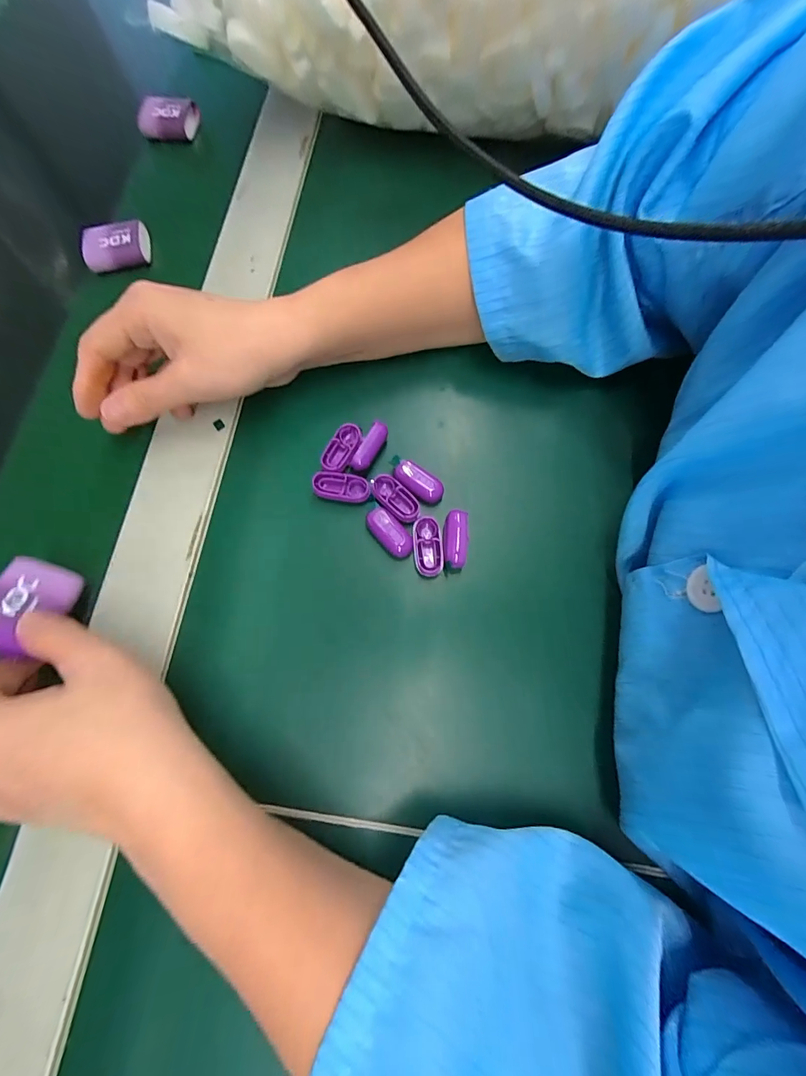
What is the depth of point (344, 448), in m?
0.249
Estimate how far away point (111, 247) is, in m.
0.299
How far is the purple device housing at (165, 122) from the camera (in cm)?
34.8
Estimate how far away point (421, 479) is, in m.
0.242
